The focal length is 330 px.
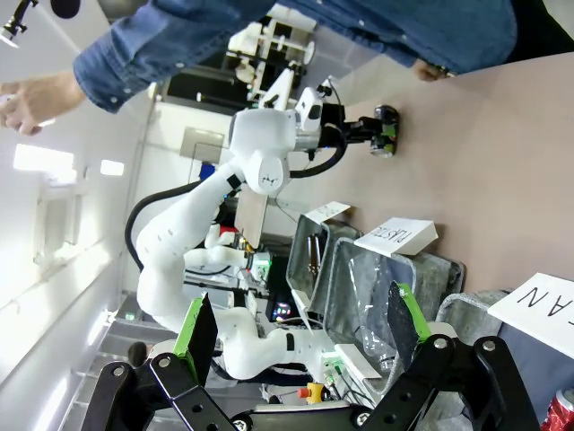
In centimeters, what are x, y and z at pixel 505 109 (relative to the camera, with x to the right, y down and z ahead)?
(31.8, -16.8, 39.0)

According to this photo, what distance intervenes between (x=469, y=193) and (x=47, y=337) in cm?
330.9

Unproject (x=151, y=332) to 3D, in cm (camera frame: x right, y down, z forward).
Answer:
(-213.1, 167.9, 444.6)

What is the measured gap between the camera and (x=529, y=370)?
284mm

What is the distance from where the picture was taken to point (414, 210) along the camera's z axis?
590 mm

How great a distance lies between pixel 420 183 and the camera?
58.3 cm

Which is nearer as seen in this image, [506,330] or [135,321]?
[506,330]

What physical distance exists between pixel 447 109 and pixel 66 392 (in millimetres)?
3935

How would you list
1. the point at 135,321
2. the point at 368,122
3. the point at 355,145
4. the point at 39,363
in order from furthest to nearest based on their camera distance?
the point at 135,321
the point at 39,363
the point at 355,145
the point at 368,122

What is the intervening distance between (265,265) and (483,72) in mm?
1586

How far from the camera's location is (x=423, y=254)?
0.483 meters

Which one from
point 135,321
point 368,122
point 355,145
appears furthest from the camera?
point 135,321

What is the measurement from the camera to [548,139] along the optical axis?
12.39 inches

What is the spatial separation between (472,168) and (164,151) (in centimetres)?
481.8

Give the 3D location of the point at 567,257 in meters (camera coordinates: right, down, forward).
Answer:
(0.316, 0.040, 0.275)

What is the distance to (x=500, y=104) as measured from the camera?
1.316 feet

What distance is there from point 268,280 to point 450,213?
1443 mm

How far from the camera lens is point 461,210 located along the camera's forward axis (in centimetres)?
46.7

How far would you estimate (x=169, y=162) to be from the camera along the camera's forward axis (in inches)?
183.55

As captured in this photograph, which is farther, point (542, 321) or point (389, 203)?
point (389, 203)

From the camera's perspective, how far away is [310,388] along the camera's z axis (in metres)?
1.082

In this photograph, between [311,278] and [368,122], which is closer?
[368,122]

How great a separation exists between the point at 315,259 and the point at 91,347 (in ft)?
12.766
